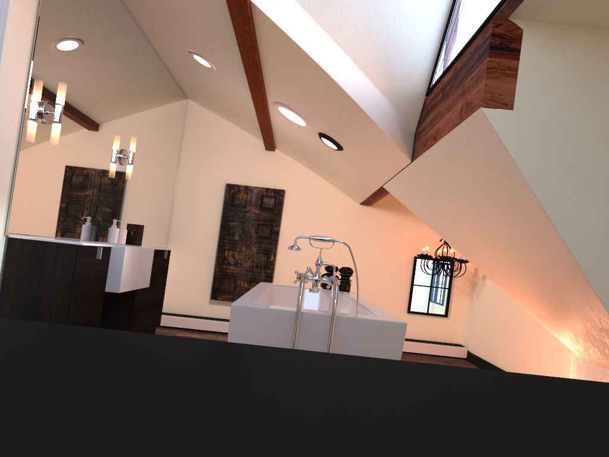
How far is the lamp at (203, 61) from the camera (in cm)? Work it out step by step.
Opposite edges: (189, 52), (214, 69)
Physical span ≈ 22.7 cm
Span in the image = sqrt((214 - 189)^2 + (69 - 52)^2) = 30 px
Focal length ≈ 530 px
Depth = focal length * physical span / span in the image = 530 * 22.7 / 30 = 401.0 cm
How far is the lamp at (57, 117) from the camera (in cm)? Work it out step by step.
Opposite edges: (62, 82), (53, 144)
Physical span ≈ 33.3 cm
Span in the image = sqrt((62 - 53)^2 + (144 - 82)^2) = 63 px
Depth = focal length * physical span / span in the image = 530 * 33.3 / 63 = 280.1 cm
